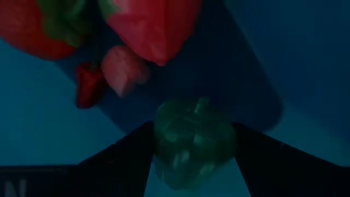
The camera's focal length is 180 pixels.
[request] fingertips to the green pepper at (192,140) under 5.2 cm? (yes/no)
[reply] yes
